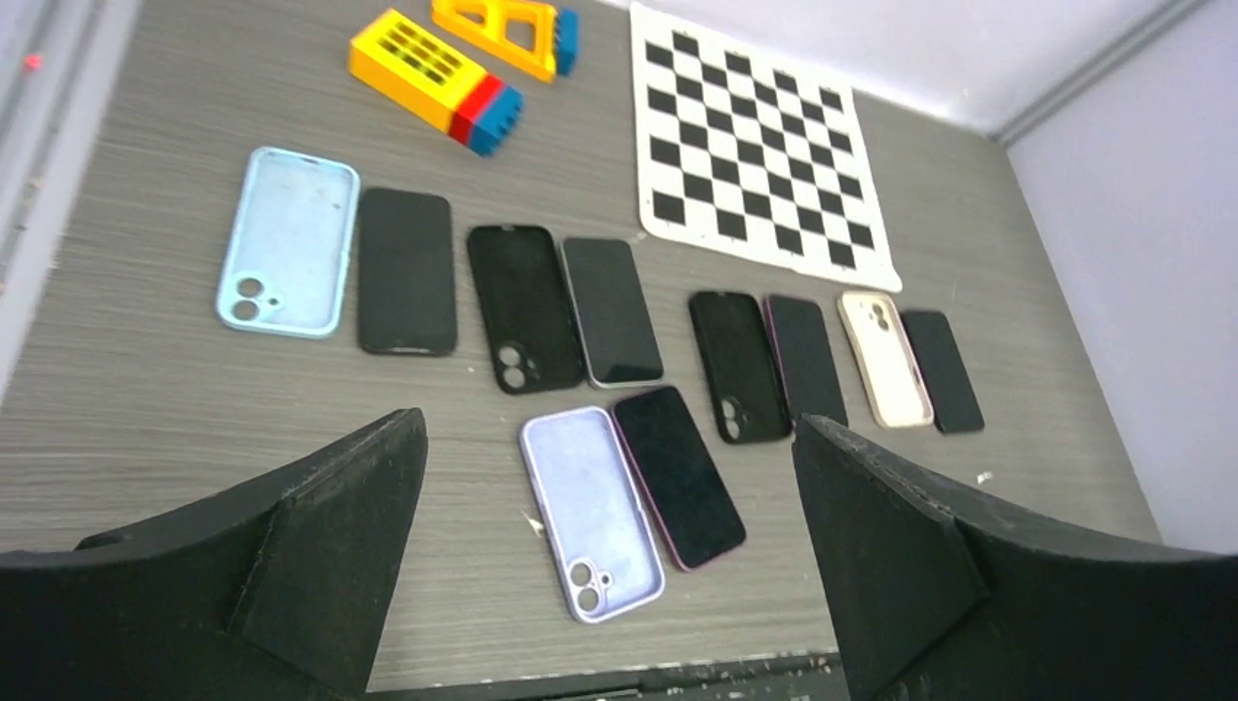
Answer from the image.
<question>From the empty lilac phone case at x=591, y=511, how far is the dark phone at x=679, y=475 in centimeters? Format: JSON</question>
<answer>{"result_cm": 8.3}</answer>
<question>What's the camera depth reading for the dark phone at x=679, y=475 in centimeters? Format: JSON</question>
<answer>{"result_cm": 51.3}</answer>
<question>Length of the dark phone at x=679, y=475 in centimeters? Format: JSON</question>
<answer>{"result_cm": 14.3}</answer>
